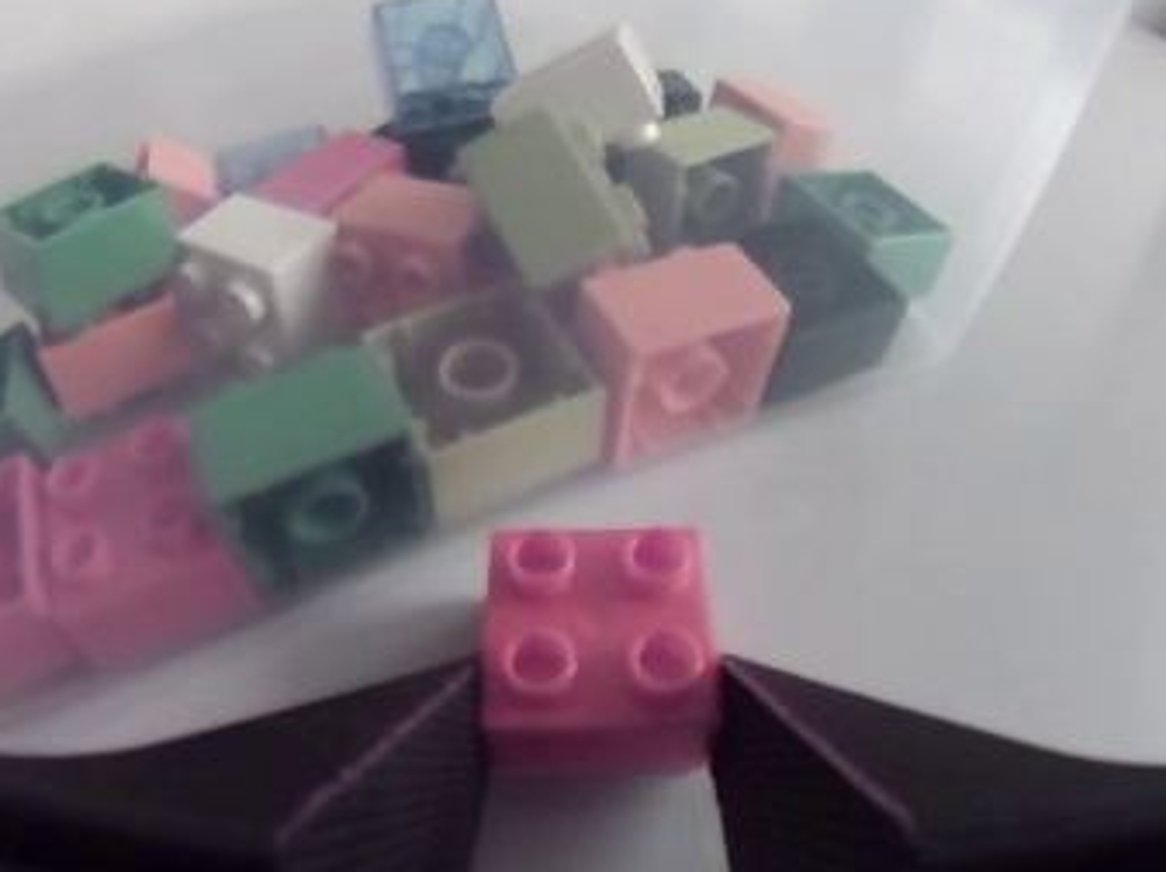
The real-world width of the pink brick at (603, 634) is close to 3.1 cm.
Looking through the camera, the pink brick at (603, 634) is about 10.2 cm away.
